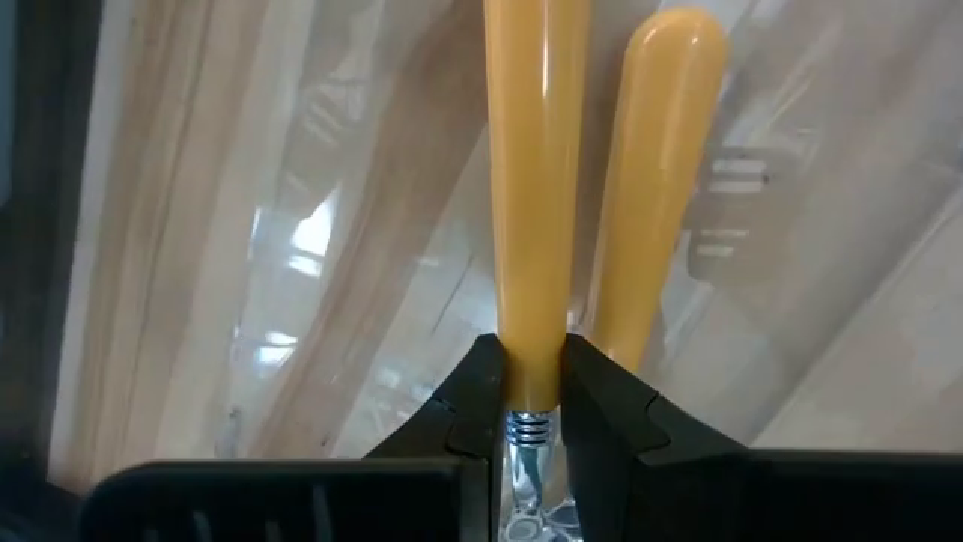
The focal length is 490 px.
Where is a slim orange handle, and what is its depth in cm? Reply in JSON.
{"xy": [673, 70], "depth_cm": 9.0}
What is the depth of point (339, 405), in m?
0.149
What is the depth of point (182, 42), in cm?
11.4
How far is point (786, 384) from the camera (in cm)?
12.5
